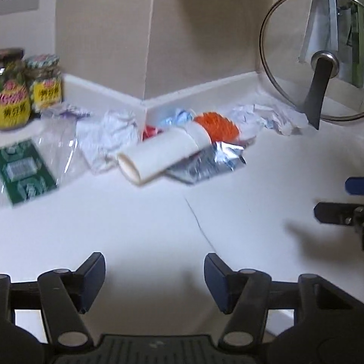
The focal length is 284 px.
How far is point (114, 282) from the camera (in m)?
0.22
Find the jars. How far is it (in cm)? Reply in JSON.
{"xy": [27, 88], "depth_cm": 39.5}
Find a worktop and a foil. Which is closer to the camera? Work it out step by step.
Worktop: pixel (147, 222), depth: about 27.9 cm
Foil: pixel (206, 162), depth: about 33.2 cm
Depths: 27.9 < 33.2
Closer to the camera: worktop
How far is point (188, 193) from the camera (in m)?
0.32
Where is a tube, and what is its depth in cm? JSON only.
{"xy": [158, 157], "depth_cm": 31.0}
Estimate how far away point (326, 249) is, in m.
0.27
